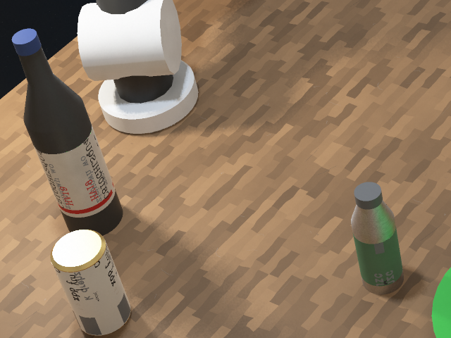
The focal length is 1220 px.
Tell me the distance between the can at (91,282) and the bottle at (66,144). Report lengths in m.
0.19 meters

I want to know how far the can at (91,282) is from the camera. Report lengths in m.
1.39 meters

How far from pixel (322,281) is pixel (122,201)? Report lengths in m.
0.32 meters

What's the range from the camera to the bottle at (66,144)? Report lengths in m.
1.48 meters

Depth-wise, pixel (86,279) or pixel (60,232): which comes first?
pixel (86,279)

